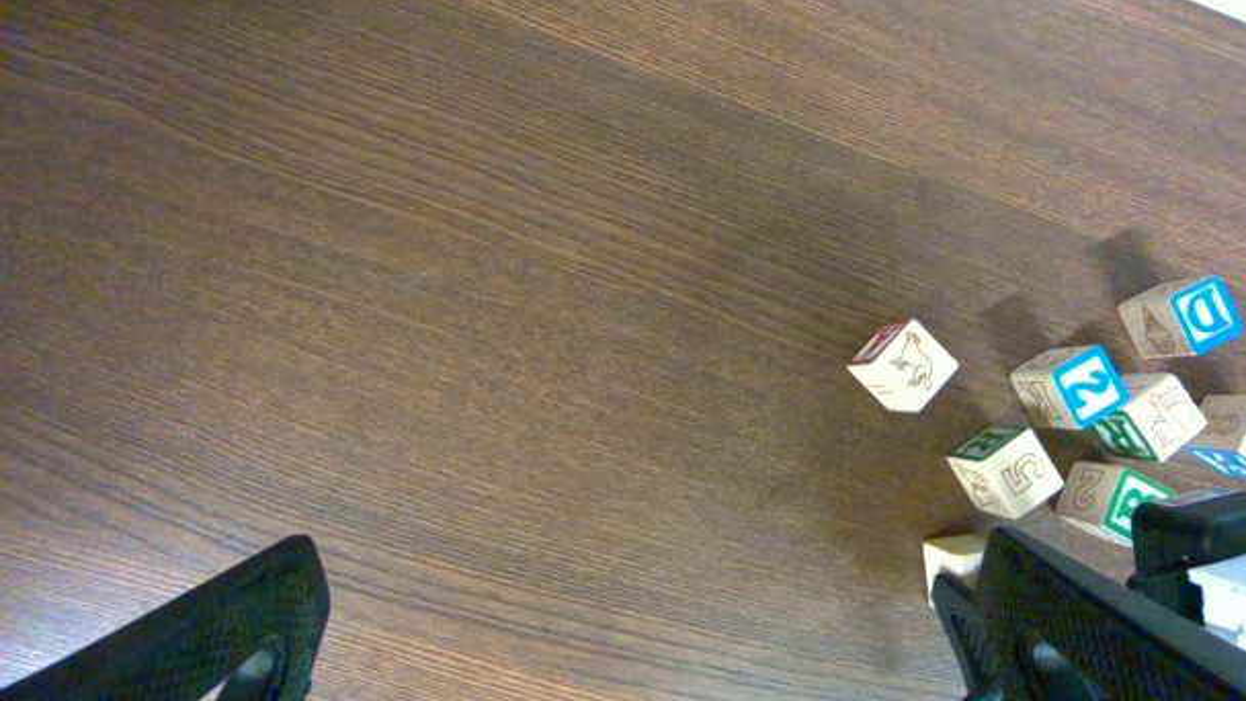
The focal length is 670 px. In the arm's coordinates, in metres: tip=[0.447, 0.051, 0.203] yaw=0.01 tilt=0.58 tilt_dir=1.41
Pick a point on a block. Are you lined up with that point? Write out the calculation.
Block: at (904, 365)
Going straight down, the gripper lands at: (603, 461)
Gap right in the image ≈ 0.130 m
Gap up in the image ≈ 0.043 m
Image right, in the arm's axes = (cos(yaw), sin(yaw)) = (cos(0.01), sin(0.01)) = (1.000, 0.010)
Image up, in the arm's axes = (-sin(yaw), cos(yaw)) = (-0.010, 1.000)
Move = gap right × image right + gap up × image up = 0.130 × (1.000, 0.010) + 0.043 × (-0.010, 1.000) = (0.130, 0.044) m
Goal = tip + move = (0.447, 0.051) + (0.130, 0.044) = (0.577, 0.095) m
Length of the move = √(0.130² + 0.044²) = 0.137 m
Lined up (within 0.02 m)? 0.137 ≥ 0.02, so no
